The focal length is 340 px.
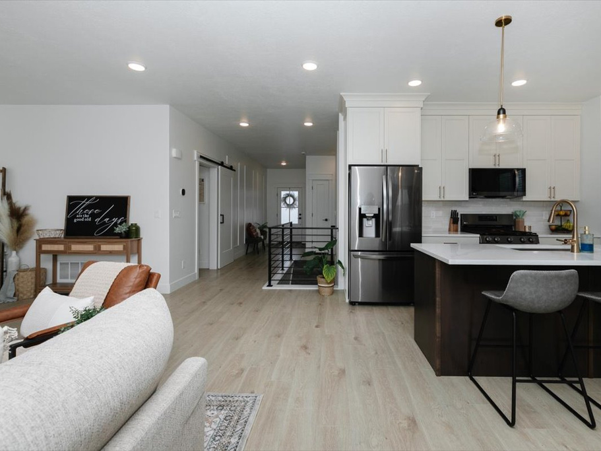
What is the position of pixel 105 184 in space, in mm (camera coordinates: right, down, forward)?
(-2740, -575, 4836)

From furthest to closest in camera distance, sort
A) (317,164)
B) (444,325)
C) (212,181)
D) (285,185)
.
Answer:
(285,185), (317,164), (212,181), (444,325)

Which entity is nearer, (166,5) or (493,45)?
(166,5)

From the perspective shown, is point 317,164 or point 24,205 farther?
point 317,164

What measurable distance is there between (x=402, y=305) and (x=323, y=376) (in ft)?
7.02

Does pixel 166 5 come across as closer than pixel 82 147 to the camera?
Yes

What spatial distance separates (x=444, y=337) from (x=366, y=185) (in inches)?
87.2

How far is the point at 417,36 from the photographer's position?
286cm

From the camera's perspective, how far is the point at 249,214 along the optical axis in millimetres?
9561

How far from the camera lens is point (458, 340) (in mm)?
2405

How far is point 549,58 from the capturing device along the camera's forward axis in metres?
3.20

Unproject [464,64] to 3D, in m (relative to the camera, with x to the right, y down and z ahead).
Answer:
(1.67, -1.64, 3.38)

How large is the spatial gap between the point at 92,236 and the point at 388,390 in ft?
14.3

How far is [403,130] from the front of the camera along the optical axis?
14.3ft

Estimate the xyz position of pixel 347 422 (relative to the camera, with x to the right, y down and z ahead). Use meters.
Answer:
(0.26, 1.10, 1.87)

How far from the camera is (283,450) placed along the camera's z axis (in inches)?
65.5

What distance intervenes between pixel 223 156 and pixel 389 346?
17.9ft

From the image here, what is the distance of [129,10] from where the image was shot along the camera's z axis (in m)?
2.58

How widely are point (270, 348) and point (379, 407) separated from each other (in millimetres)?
1138

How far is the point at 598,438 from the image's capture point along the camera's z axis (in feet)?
5.59

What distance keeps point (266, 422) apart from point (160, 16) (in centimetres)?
295

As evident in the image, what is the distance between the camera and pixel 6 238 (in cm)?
460

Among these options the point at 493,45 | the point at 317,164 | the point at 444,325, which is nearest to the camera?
the point at 444,325
